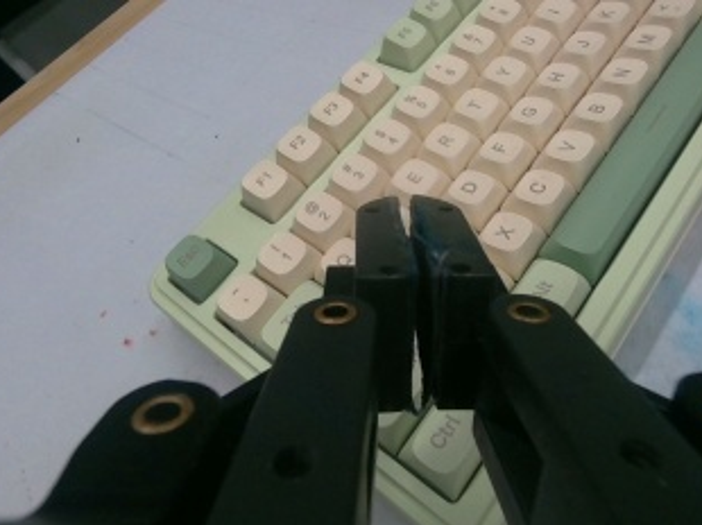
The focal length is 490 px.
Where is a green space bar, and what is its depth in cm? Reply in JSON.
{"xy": [587, 238], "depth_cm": 14.0}
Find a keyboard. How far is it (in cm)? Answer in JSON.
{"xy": [549, 112], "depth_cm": 16.6}
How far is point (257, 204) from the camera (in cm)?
17.6
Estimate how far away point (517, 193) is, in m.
0.153
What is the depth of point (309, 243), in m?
0.164
